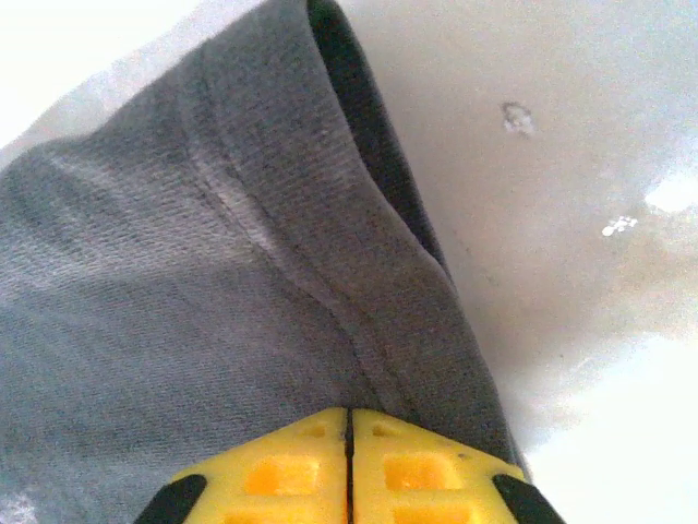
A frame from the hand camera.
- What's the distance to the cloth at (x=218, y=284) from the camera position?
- 3.5 in
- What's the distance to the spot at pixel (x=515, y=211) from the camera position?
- 2.7 in
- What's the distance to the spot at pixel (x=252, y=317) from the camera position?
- 3.6 in
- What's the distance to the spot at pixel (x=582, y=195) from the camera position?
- 2.6 in
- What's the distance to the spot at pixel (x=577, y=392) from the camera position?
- 3.3 in
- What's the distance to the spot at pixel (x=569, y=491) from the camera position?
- 3.9 in
